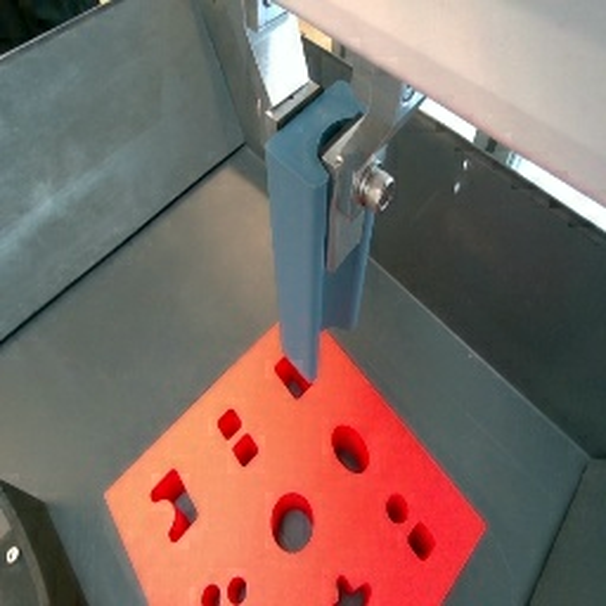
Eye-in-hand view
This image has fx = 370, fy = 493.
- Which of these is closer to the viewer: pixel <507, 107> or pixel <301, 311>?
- Pixel <507, 107> is in front.
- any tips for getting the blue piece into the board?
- Keep it upright and line its notched profile up with the matching cutout before lowering it gently.
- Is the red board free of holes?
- No, it has a bunch of cutouts in different shapes.
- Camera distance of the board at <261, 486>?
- Approximately 31.8 centimeters.
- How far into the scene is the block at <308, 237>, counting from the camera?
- About 12.7 centimeters.
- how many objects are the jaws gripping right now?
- Just one, the blue piece.
